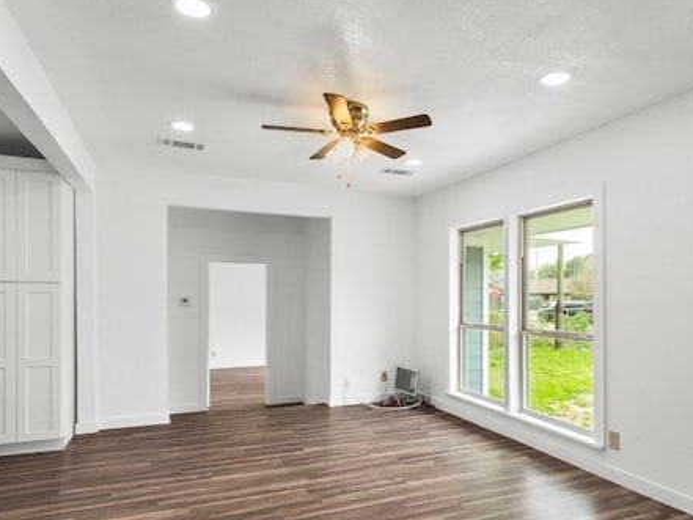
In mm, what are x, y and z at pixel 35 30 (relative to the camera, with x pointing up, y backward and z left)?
(1152, -2560, 1566)

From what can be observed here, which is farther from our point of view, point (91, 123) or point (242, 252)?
point (242, 252)

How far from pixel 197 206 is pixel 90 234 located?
3.54 ft

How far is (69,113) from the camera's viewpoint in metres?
3.66

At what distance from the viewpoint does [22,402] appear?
416cm

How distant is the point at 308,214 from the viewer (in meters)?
5.78

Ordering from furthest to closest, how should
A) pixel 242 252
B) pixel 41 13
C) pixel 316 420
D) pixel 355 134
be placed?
pixel 242 252 → pixel 316 420 → pixel 355 134 → pixel 41 13

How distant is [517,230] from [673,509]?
261 cm

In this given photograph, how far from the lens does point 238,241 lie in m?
6.35

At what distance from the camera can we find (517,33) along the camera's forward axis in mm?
2442

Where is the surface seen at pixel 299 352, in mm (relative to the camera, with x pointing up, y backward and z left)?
(-1301, -6536, 642)

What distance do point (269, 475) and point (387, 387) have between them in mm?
2739

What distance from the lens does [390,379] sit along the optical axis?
20.0 ft

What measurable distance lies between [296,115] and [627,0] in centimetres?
219

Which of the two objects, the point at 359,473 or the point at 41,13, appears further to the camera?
the point at 359,473

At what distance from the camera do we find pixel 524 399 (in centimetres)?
449

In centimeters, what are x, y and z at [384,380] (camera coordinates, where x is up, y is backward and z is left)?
(-159, -606, -50)

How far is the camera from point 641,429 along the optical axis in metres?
3.13

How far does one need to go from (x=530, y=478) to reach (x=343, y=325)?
116 inches

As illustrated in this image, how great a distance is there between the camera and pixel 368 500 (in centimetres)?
308

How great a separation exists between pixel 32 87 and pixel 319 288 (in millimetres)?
3900

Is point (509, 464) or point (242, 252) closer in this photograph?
point (509, 464)

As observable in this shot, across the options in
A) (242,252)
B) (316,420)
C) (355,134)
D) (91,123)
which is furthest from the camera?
(242,252)
